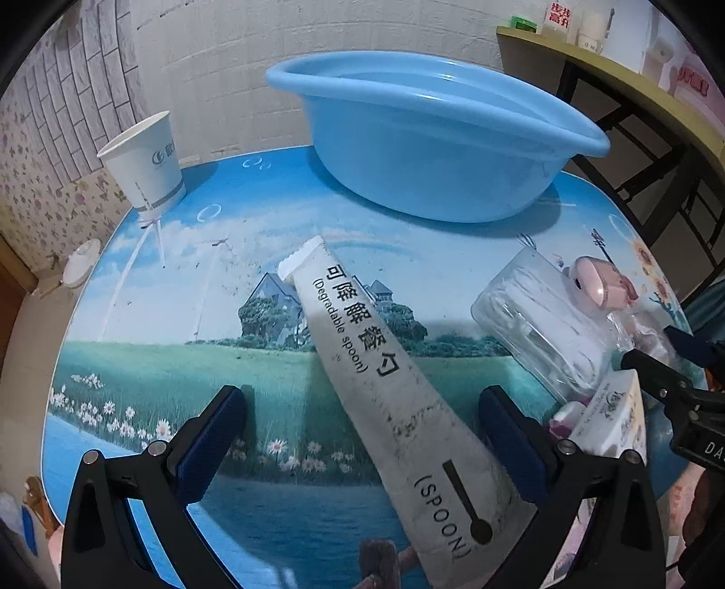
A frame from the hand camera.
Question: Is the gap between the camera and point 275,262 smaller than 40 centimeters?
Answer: Yes

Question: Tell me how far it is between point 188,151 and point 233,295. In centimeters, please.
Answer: 79.2 centimeters

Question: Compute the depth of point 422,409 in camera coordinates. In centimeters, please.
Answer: 8.7 centimeters

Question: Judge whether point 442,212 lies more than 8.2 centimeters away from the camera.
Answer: Yes

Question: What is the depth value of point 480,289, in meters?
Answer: 0.150 meters

